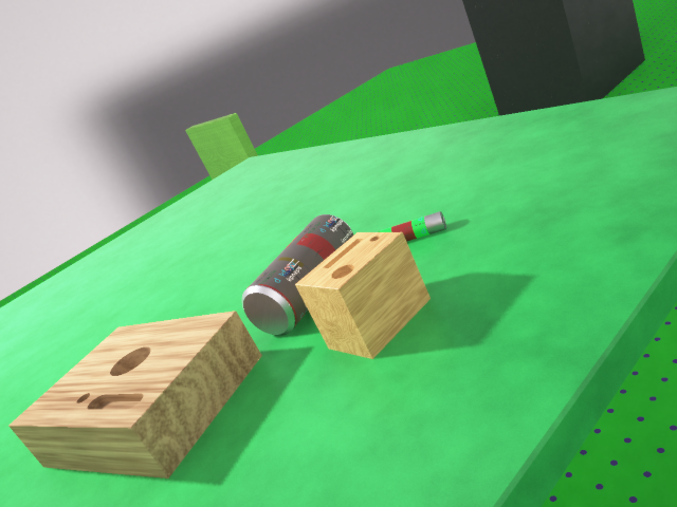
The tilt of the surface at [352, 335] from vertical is 0°.
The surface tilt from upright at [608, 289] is 90°.
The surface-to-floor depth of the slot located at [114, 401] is 7 mm.
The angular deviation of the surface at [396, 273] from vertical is 0°.
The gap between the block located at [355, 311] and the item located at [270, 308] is 42 mm.
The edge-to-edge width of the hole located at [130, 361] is 36 mm.
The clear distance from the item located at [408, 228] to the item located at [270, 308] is 23 mm.
